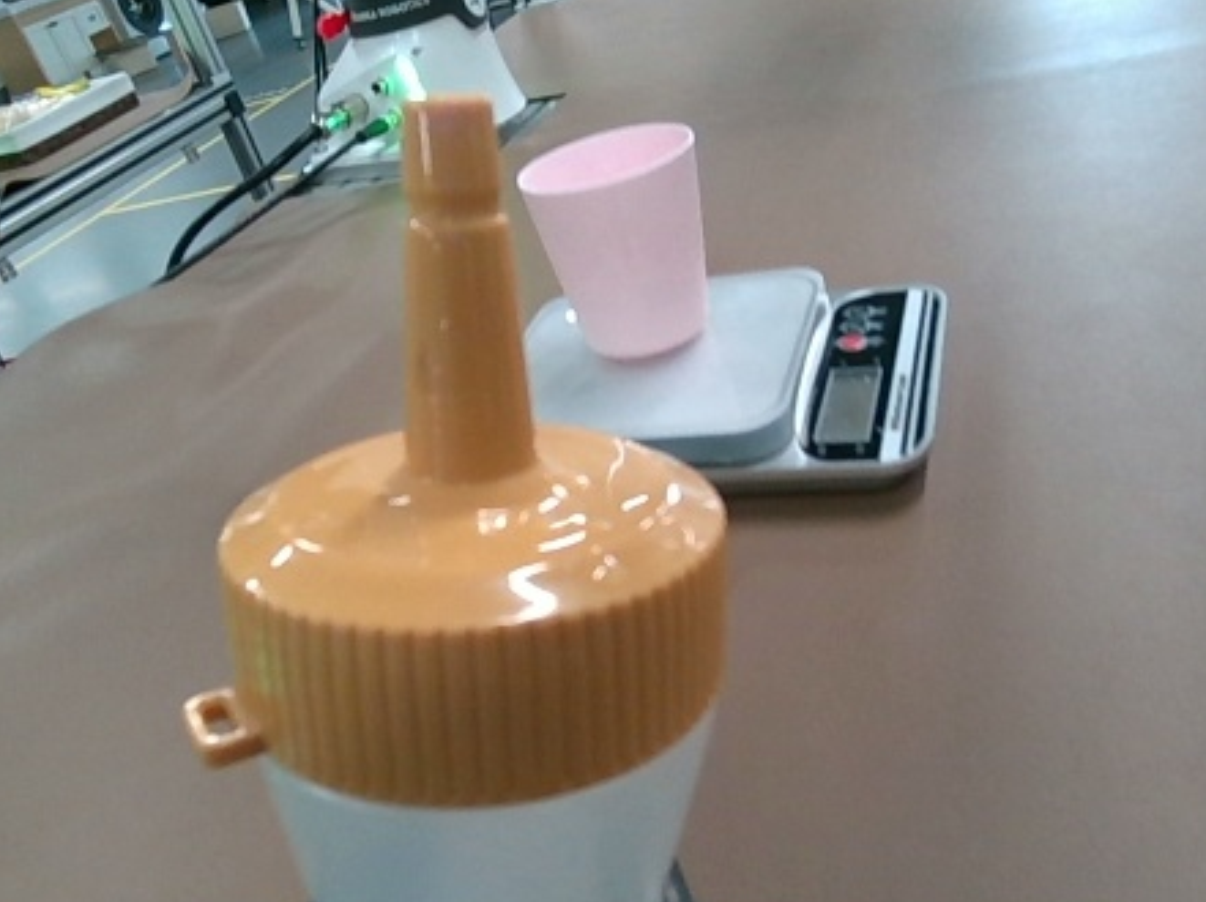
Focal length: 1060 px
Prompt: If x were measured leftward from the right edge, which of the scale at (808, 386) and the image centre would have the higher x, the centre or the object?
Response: The centre

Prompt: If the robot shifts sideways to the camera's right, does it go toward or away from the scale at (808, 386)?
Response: Toward

